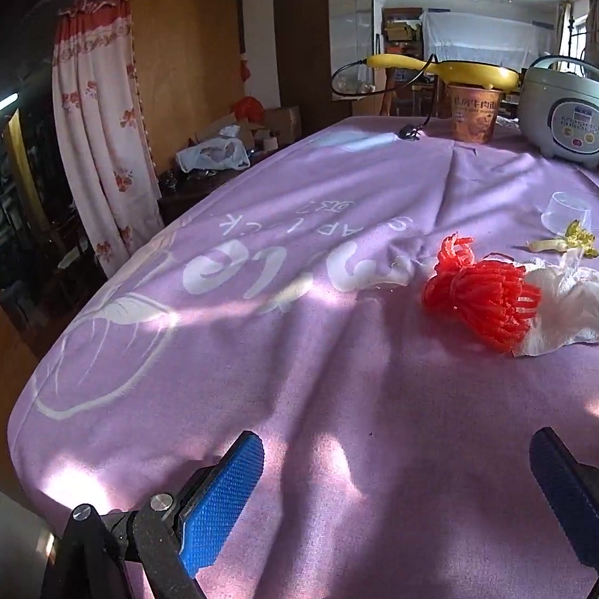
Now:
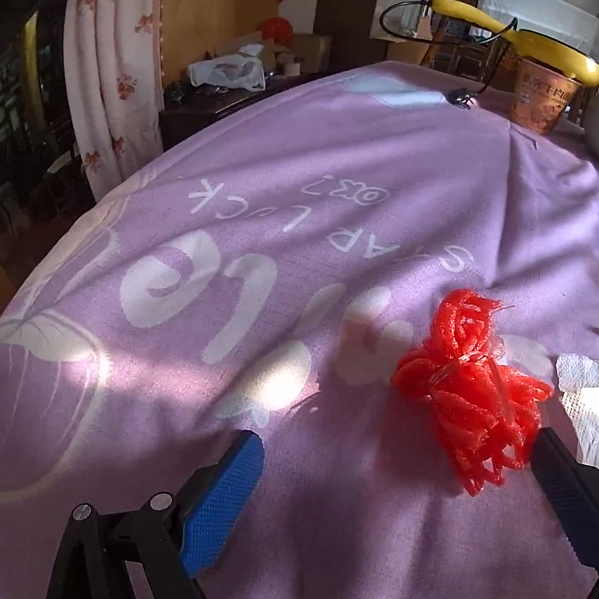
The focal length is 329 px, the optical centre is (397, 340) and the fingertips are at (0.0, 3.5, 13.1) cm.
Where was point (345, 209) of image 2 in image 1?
[326, 215]
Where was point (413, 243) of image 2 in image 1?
[372, 223]
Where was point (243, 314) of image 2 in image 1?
[268, 274]
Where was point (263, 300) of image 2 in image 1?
[279, 265]
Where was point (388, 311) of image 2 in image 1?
[358, 256]
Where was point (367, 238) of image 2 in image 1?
[342, 226]
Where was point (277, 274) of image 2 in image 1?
[287, 252]
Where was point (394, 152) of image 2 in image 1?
[357, 179]
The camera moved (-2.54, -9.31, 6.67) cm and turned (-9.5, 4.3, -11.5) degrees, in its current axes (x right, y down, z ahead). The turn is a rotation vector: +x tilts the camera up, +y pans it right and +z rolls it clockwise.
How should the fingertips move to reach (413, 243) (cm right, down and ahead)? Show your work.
In image 1: (372, 223)
Lens distortion: small
Corrected for the turn = (372, 223) rotated by (9.5, -4.3, 11.5) degrees = (376, 151)
Disparity in y = 151 - 243 = -92 px
Pixels from centre = 151 - 340 = -189 px
Depth = (focal length × move down - pixels from centre × move ahead) / disparity = (329 × (-9.31) - (-189) × 6.67) / (-92) = (-3062.99 - (-1260.63)) / (-92) = -1802.36 / (-92) = 19.6 cm
Right of the camera ≈ 1.0 cm
Down from the camera ≈ -6.0 cm
From the fingertips = (right, down, depth) - fingertips = (1.0, -6.0, 19.6) - (0.0, 3.5, 13.1) = (1.0, -9.5, 6.5) cm
If I closed now, would that point be between the fingertips? no
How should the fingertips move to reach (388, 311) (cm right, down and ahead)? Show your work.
In image 1: (358, 256)
Lens distortion: small
Corrected for the turn = (358, 256) rotated by (9.5, -4.3, 11.5) degrees = (354, 185)
Disparity in y = 185 - 311 = -126 px
Pixels from centre = 185 - 340 = -155 px
Depth = (focal length × move down - pixels from centre × move ahead) / disparity = (329 × (-9.31) - (-155) × 6.67) / (-126) = (-3062.99 - (-1033.85)) / (-126) = -2029.14 / (-126) = 16.1 cm
Right of the camera = (x - centre x) × depth / focal length = (388 - 397) × 16.1 / 329 = -0.4 cm
Down from the camera = (y - centre y) × depth / focal length = (311 - 340) × 16.1 / 329 = -1.4 cm
From the fingertips = (right, down, depth) - fingertips = (-0.4, -1.4, 16.1) - (0.0, 3.5, 13.1) = (-0.4, -4.9, 3.0) cm
If I closed now, would that point be between the fingertips? no
